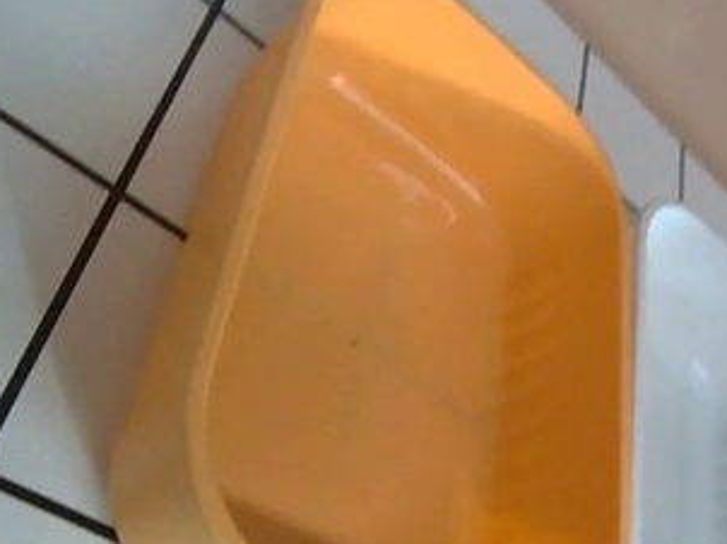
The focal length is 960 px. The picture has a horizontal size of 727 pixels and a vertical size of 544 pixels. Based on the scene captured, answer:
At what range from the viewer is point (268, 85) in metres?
0.30

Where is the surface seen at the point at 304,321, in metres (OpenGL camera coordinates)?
(-0.019, -0.017, -0.336)

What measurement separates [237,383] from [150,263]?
0.05m

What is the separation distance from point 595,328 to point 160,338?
168mm

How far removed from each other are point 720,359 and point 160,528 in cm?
34.9

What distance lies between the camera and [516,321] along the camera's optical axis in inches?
15.66

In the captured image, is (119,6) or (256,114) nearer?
(256,114)

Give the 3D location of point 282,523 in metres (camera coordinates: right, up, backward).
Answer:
(-0.024, -0.078, -0.298)

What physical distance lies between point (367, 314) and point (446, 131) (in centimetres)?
9.6

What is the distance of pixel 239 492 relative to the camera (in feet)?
0.96

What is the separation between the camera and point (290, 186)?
357 mm

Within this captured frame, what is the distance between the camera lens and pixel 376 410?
0.34 metres

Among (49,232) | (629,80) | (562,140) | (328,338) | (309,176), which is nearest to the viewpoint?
(49,232)

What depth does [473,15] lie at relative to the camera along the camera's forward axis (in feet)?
1.21

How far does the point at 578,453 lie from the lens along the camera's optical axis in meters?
0.33

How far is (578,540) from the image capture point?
0.31 m

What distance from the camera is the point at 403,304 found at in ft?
1.22

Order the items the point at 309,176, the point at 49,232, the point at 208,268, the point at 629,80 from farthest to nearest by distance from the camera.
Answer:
the point at 629,80, the point at 309,176, the point at 49,232, the point at 208,268

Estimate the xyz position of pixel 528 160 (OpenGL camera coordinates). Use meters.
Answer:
(0.071, 0.048, -0.407)

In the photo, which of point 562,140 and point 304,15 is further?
point 562,140

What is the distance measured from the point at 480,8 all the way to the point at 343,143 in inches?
6.57

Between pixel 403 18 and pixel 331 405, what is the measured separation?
0.15 metres

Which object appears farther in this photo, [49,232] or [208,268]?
[49,232]
